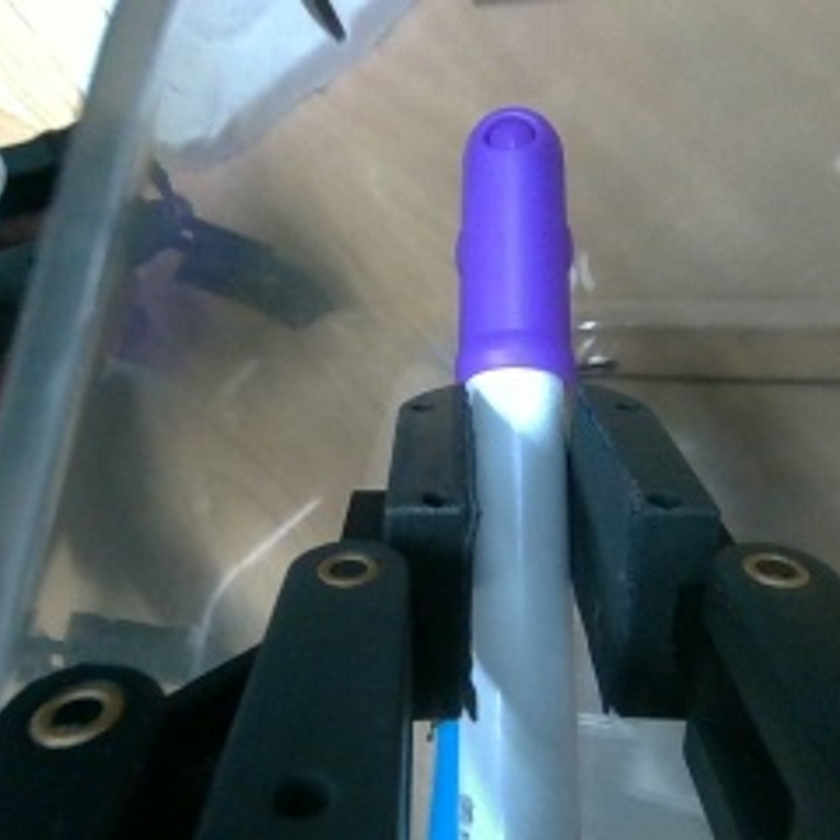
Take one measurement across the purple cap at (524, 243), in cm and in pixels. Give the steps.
True span: about 1.9 cm
Opposite edges: (456, 243), (572, 243)
Span in the image = 572 - 456 = 116 px
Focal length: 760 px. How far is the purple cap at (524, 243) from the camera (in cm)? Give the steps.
Distance = focal length * true span / span in the image = 760 * 1.9 / 116 = 12.4 cm
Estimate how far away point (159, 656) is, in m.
0.206
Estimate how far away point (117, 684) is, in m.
0.061
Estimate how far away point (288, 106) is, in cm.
24.4
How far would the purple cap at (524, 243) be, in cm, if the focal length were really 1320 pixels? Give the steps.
Distance = focal length * true span / span in the image = 1320 * 1.9 / 116 = 21.6 cm
